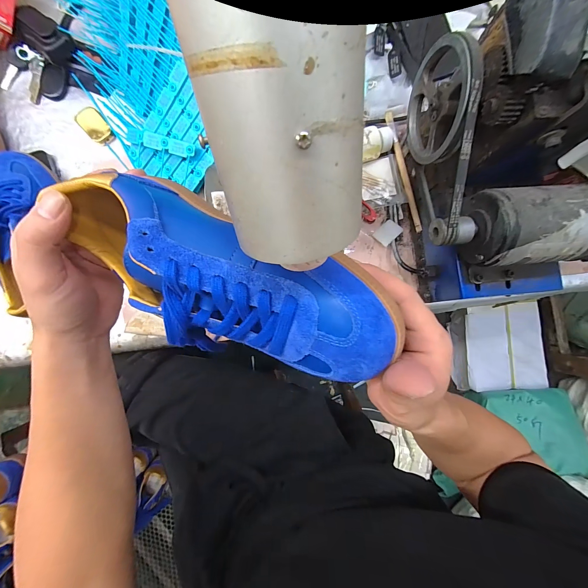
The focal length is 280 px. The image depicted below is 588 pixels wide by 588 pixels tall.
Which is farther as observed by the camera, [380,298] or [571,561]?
[571,561]

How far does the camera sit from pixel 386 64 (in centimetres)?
48.9

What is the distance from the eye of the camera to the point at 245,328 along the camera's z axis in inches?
6.37

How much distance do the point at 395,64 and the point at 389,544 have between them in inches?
26.62

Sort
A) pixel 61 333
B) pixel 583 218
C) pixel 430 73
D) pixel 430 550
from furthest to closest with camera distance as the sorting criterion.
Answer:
pixel 430 73 → pixel 583 218 → pixel 430 550 → pixel 61 333

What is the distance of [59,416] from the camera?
0.24 metres

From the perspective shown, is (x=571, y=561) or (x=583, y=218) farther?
(x=583, y=218)

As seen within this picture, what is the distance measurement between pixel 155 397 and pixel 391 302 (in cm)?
41.8

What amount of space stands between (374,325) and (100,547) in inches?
12.17

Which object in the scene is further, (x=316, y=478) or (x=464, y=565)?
(x=316, y=478)

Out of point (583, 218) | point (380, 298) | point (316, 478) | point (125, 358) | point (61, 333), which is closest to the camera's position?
point (380, 298)

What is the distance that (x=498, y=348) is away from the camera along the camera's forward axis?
41.51 inches

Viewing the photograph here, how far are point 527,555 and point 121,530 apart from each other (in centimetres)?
33.7

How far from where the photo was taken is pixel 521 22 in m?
0.23

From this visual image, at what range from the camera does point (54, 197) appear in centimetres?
17.4

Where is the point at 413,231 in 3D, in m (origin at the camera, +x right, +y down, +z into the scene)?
(0.199, -0.103, 0.464)

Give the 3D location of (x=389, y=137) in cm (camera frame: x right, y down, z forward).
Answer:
(15.2, -24.8, 44.5)

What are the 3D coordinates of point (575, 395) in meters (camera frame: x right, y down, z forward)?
(1.113, 0.402, 1.106)

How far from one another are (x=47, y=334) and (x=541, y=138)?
1.563 ft

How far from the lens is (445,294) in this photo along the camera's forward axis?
1.367ft

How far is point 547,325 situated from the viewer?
1.10 meters

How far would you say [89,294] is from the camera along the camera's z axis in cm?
22.4

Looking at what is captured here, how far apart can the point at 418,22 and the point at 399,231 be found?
14.64 inches
